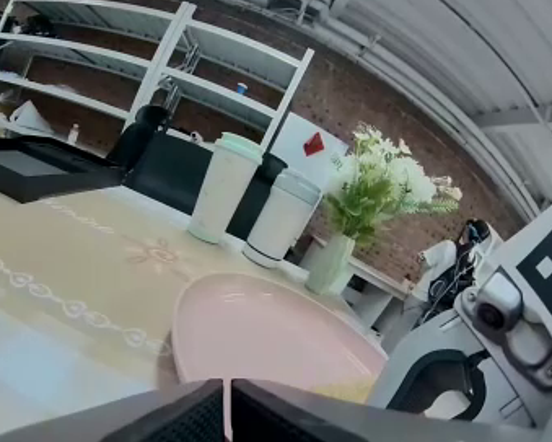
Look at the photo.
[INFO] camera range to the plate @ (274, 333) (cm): 24.2
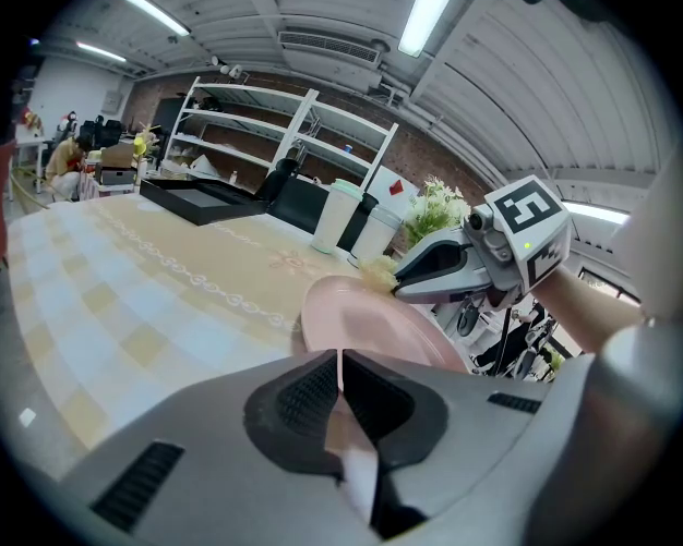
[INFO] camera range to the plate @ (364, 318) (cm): 24.4
